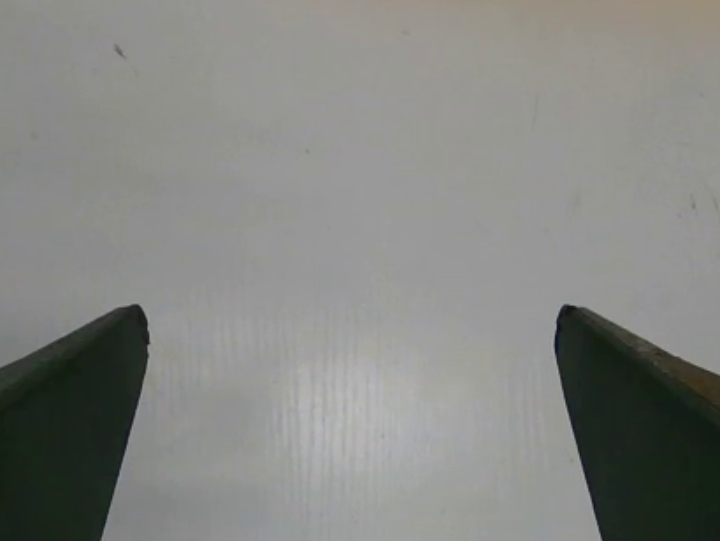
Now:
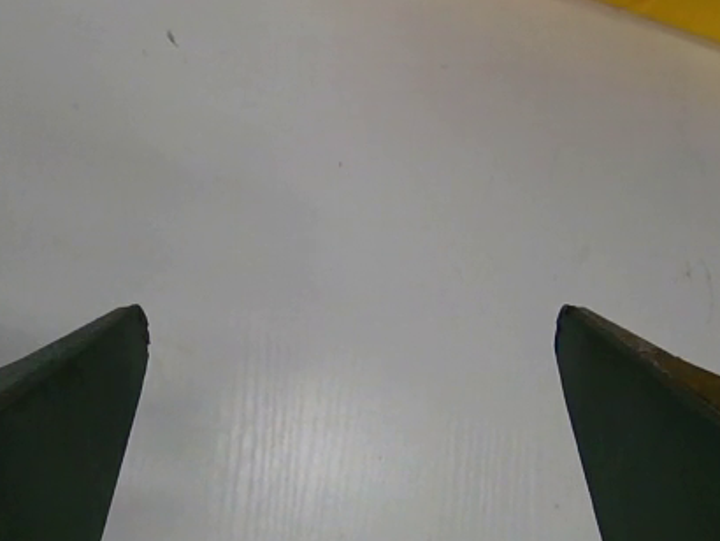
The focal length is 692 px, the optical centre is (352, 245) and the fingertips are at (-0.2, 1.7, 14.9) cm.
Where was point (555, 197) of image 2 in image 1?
[538, 150]
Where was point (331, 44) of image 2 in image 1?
[283, 29]
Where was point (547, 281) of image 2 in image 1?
[538, 240]
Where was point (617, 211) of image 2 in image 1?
[607, 154]
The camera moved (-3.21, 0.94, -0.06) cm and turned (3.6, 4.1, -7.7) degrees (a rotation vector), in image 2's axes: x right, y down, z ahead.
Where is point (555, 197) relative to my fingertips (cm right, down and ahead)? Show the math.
In image 1: (538, 150)
Lens distortion: small
Without the rotation = (538, 150) rotated by (-3.6, -4.1, 7.7) degrees = (493, 217)
Disparity in x = 493 − 555 = -62 px
Pixels from centre = 493 − 352 = 141 px
Depth = (focal length × move right − pixels from centre × move ahead) / disparity = (692 × (-3.21) − 141 × (-0.06)) / (-62) = (-2221.32 − (-8.46)) / (-62) = -2212.86 / (-62) = 35.7 cm
Right of the camera = (x − centre x) × depth / focal length = (555 − 352) × 35.7 / 692 = 10.5 cm
Down from the camera = (y − centre y) × depth / focal length = (197 − 245) × 35.7 / 692 = -2.5 cm
From the fingertips = (right, down, depth) − fingertips = (10.5, -2.5, 35.7) − (-0.2, 1.7, 14.9) = (10.7, -4.2, 20.8) cm
Would closing now pinch that exact spot? no
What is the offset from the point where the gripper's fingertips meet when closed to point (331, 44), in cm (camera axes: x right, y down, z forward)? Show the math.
In image 1: (283, 29)
Lens distortion: small
Without the rotation = (283, 29) rotated by (-3.6, -4.1, 7.7) degrees = (261, 64)
Disparity in x = 261 − 331 = -70 px
Pixels from centre = 261 − 352 = -91 px
Depth = (focal length × move right − pixels from centre × move ahead) / disparity = (692 × (-3.21) − (-91) × (-0.06)) / (-70) = (-2221.32 − 5.46) / (-70) = -2226.78 / (-70) = 31.8 cm
Right of the camera = (x − centre x) × depth / focal length = (331 − 352) × 31.8 / 692 = -1.0 cm
Down from the camera = (y − centre y) × depth / focal length = (44 − 245) × 31.8 / 692 = -9.2 cm
From the fingertips = (right, down, depth) − fingertips = (-1.0, -9.2, 31.8) − (-0.2, 1.7, 14.9) = (-0.8, -10.9, 16.9) cm
Would closing now pinch that exact spot? no
